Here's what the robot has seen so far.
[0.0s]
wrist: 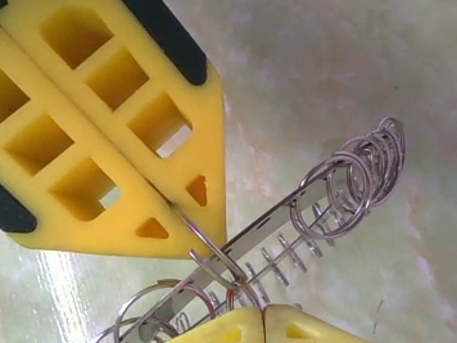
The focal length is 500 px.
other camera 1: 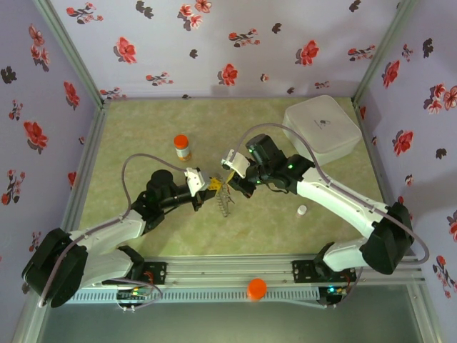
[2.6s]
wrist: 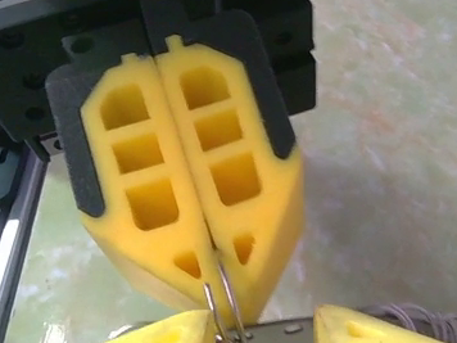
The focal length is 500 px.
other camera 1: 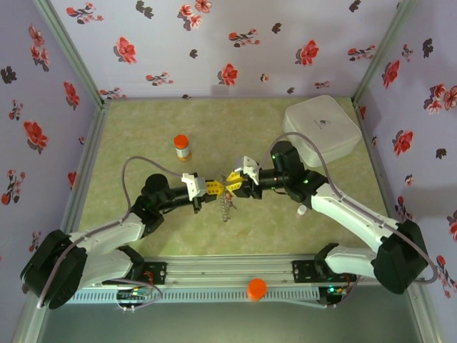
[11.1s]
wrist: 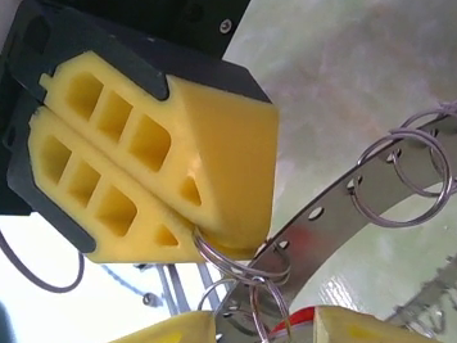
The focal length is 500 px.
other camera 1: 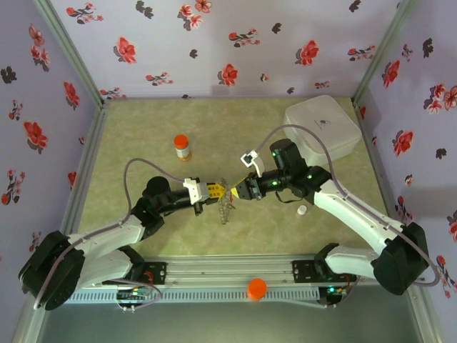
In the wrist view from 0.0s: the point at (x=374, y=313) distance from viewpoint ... 269 mm
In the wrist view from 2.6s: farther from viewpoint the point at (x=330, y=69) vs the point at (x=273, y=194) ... the point at (x=330, y=69)
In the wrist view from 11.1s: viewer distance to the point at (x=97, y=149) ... 122 mm
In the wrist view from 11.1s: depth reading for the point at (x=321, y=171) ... 359 mm
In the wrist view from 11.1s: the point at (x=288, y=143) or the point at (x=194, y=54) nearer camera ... the point at (x=194, y=54)
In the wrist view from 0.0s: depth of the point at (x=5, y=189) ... 94 mm
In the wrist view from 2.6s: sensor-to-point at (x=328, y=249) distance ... 358 mm
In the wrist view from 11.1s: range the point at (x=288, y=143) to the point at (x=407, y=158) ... 268 mm
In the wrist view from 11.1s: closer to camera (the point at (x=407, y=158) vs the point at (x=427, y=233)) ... the point at (x=407, y=158)
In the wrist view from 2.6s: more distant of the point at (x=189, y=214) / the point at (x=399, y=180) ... the point at (x=399, y=180)
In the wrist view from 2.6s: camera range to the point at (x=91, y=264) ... 357 mm
